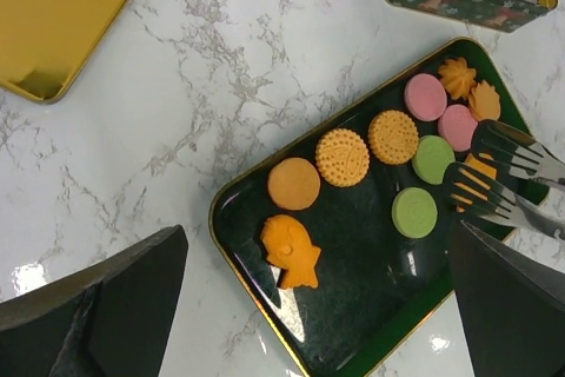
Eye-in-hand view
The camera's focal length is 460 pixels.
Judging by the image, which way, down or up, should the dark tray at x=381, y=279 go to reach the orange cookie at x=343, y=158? up
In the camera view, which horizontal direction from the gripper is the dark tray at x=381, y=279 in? right
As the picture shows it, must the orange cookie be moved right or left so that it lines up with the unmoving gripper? left
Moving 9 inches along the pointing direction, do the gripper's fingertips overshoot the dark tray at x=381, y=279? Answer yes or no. Yes
